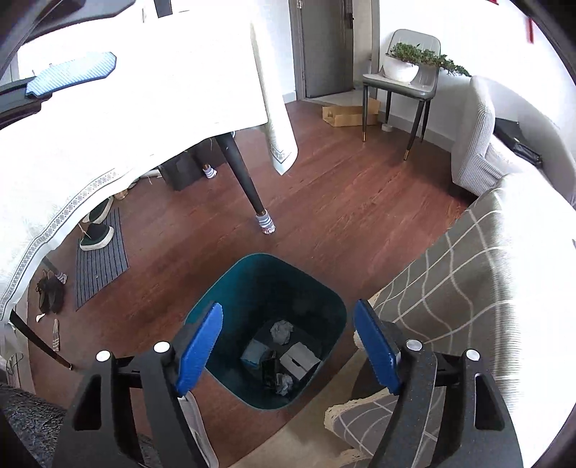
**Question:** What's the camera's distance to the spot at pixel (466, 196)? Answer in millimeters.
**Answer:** 869 millimeters.

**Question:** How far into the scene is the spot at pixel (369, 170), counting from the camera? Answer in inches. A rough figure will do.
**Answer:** 41 inches.

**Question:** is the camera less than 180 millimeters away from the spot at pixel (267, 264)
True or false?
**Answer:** False.

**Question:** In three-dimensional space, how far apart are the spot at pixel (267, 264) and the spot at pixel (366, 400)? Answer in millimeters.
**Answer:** 291 millimeters.

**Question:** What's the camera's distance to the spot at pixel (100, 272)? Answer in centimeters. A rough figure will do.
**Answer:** 75 centimeters.

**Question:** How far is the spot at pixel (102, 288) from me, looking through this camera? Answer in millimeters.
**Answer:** 700 millimeters.

